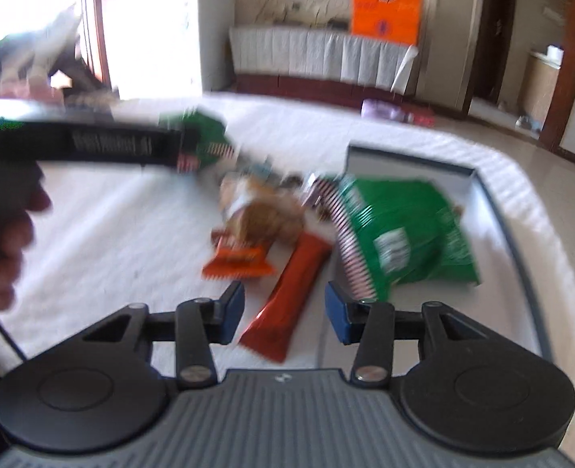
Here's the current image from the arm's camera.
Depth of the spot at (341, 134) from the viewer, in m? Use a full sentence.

Along the camera's viewing axis, the spot at (341, 134) is 0.459 m out.

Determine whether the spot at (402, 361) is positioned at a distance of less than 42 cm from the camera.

Yep.

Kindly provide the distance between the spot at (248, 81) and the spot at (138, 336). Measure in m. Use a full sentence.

The direct distance between the spot at (248, 81) and the spot at (138, 336) works out to 2.180 m.

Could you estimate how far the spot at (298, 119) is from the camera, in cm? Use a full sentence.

The spot at (298, 119) appears at a camera distance of 49.8 cm.

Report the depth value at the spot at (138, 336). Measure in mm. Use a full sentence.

The estimated depth of the spot at (138, 336) from the camera is 69 mm.

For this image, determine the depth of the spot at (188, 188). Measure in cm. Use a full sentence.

From the viewpoint of this photo, the spot at (188, 188) is 33.8 cm away.

